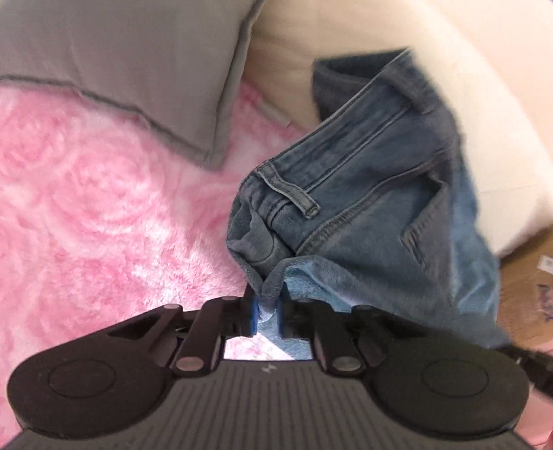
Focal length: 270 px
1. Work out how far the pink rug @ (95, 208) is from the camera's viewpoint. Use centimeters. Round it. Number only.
20
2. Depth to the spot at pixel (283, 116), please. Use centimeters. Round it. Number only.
35
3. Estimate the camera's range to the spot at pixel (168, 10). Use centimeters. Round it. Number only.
19
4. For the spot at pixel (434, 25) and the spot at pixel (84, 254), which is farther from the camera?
spot at pixel (434, 25)
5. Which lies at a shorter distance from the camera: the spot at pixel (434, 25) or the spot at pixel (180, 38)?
spot at pixel (180, 38)
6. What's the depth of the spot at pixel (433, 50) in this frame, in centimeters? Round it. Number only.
29
